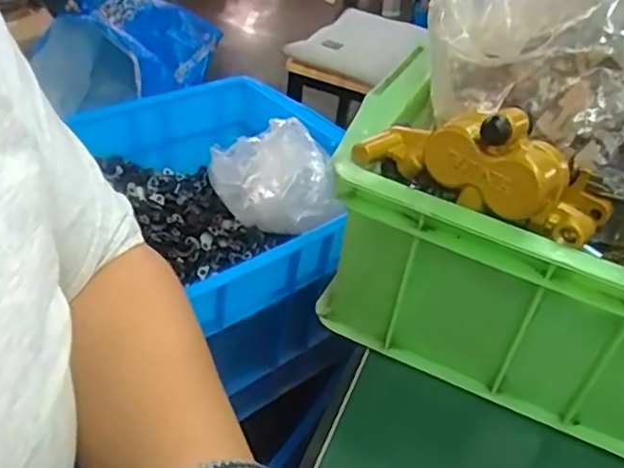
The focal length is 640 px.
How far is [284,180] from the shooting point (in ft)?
2.72

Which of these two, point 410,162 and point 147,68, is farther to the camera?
point 147,68

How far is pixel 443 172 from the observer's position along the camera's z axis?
312mm

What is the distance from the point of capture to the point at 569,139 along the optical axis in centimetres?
33.0

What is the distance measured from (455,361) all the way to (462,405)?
1.04 inches

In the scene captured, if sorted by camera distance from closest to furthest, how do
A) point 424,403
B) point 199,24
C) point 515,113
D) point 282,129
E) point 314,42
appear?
point 515,113, point 424,403, point 282,129, point 314,42, point 199,24

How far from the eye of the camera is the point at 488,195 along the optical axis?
30.0 cm

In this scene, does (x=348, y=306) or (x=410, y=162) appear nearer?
(x=410, y=162)

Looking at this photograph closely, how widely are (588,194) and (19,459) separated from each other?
0.907 ft

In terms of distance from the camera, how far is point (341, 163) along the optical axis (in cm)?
32.1

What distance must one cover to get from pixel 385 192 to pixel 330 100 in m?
1.01

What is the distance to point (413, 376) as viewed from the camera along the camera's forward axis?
37.2cm

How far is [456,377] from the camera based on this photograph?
14.33 inches

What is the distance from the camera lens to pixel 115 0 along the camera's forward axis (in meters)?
1.82

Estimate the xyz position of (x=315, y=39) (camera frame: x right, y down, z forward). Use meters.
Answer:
(0.007, -0.389, 1.289)

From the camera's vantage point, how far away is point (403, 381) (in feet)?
1.23

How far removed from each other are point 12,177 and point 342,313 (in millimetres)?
218

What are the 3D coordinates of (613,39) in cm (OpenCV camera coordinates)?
(15.3, -9.9, 33.1)

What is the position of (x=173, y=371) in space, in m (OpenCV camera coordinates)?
(-0.060, 0.059, 0.277)

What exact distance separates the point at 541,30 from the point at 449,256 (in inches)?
6.16

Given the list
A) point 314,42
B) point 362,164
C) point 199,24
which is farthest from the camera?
point 199,24

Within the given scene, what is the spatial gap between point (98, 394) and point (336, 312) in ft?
0.54

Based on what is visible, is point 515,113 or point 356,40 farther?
point 356,40
